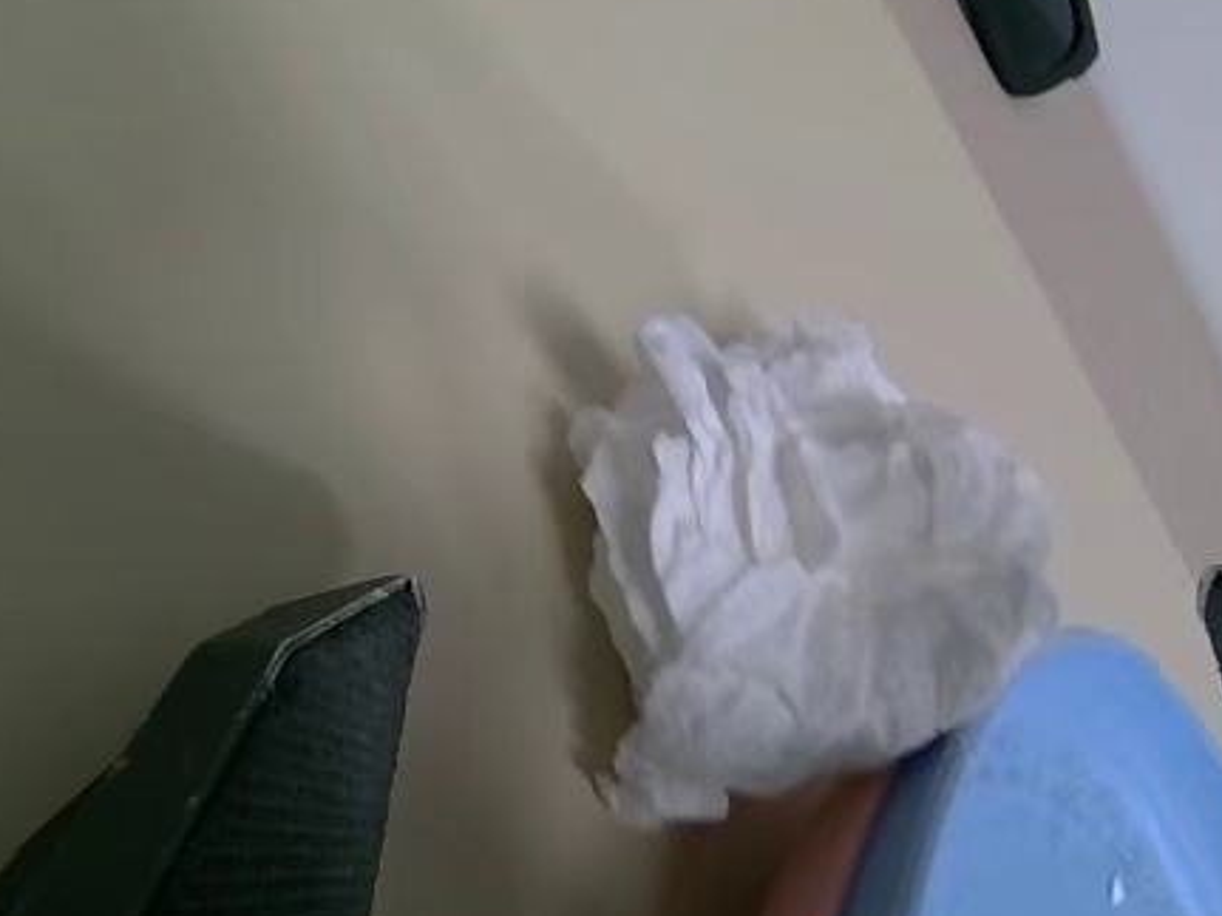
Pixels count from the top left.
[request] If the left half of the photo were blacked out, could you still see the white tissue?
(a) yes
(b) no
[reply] a
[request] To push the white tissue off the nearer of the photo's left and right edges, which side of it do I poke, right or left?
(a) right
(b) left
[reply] b
